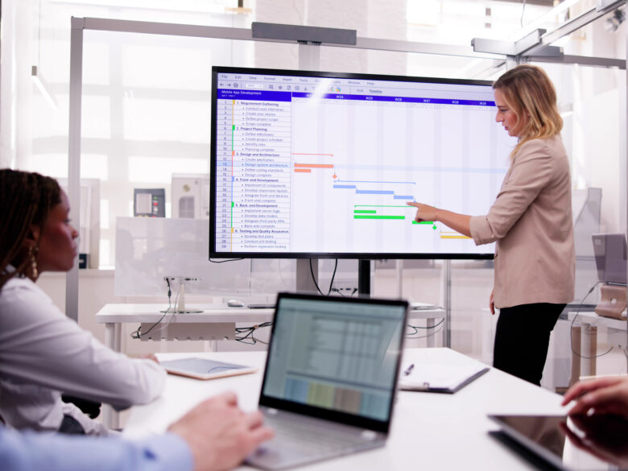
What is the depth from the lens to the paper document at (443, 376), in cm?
139.4
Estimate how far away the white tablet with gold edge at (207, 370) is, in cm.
146.8
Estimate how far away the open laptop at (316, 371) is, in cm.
94.3
